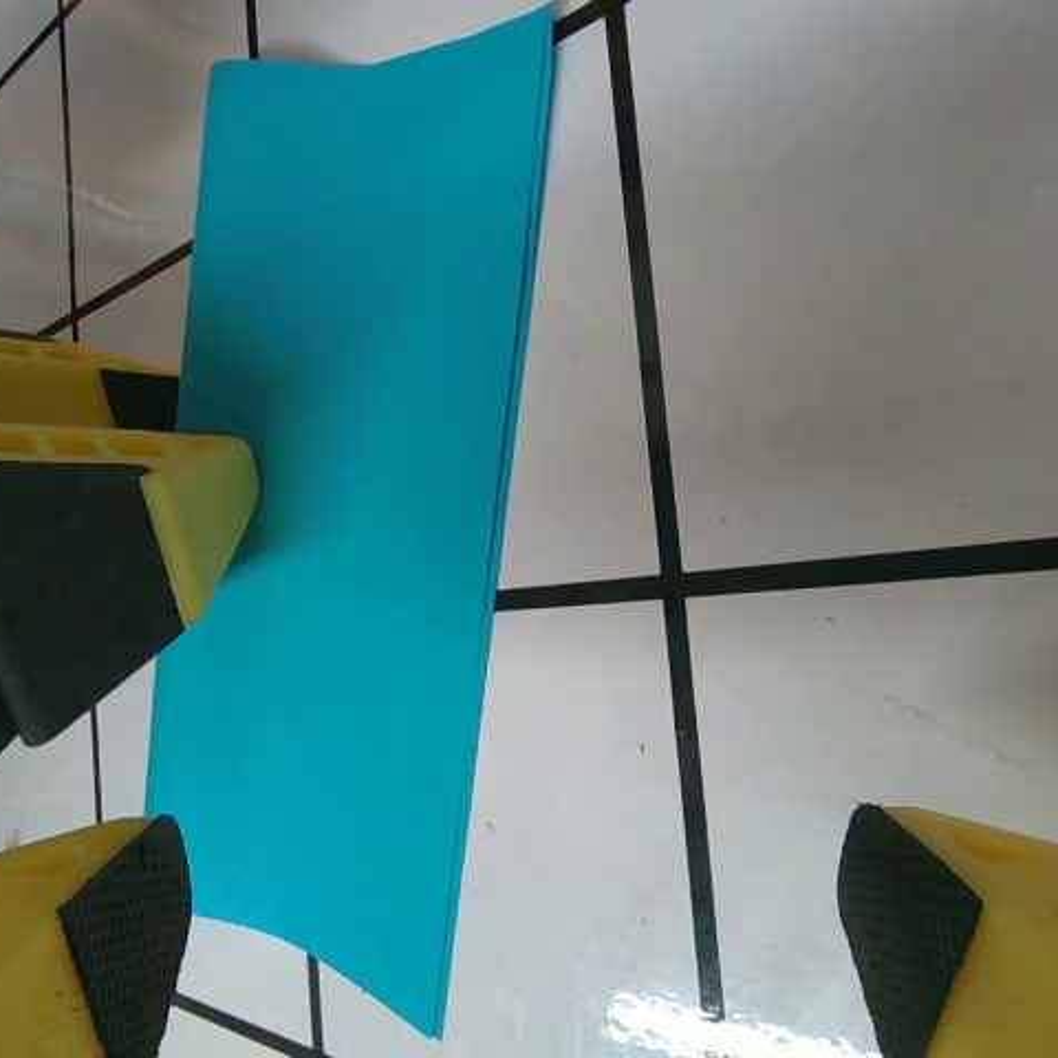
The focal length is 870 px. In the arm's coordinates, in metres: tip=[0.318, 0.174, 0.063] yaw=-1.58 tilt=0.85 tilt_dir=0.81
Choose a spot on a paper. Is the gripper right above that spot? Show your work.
Paper: pixel (371, 203)
Spot straight below the gripper: (733, 778)
Gap right in the image ≈ -0.071 m
Gap up in the image ≈ 0.111 m
Image right, in the arm's axes = (cos(yaw), sin(yaw)) = (cos(-1.58), sin(-1.58)) = (-0.009, -1.000)
Image up, in the arm's axes = (-sin(yaw), cos(yaw)) = (1.000, -0.009)
Move = gap right × image right + gap up × image up = -0.071 × (-0.009, -1.000) + 0.111 × (1.000, -0.009) = (0.112, 0.070) m
Target = tip + move = (0.318, 0.174) + (0.112, 0.070) = (0.430, 0.244) m
Distance to move = √(0.112² + 0.070²) = 0.132 m
Lined up (within 0.02 m)? 0.132 ≥ 0.02, so no
